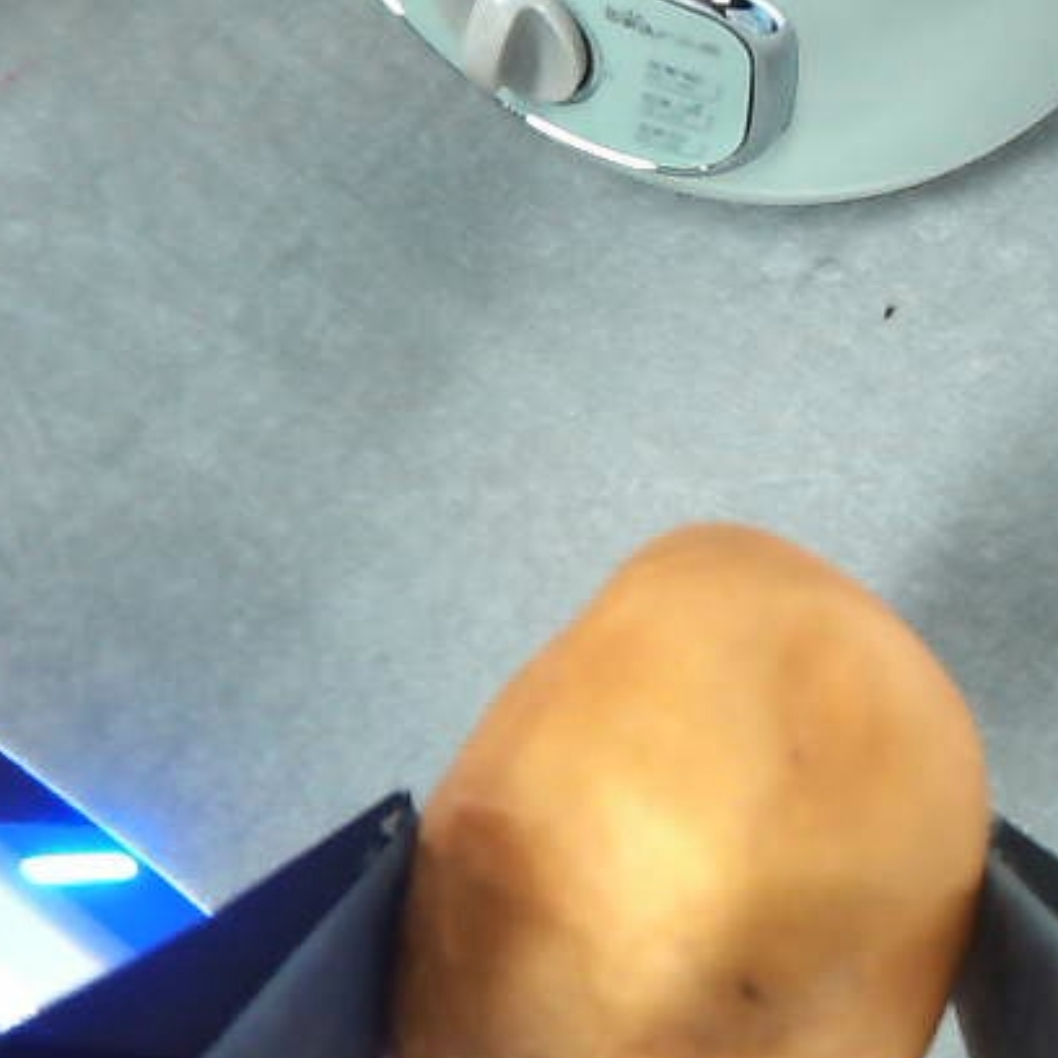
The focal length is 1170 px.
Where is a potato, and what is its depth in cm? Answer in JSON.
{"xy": [701, 859], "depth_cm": 9.0}
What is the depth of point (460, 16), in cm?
26.1
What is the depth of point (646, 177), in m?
0.318
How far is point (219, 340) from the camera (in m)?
0.337
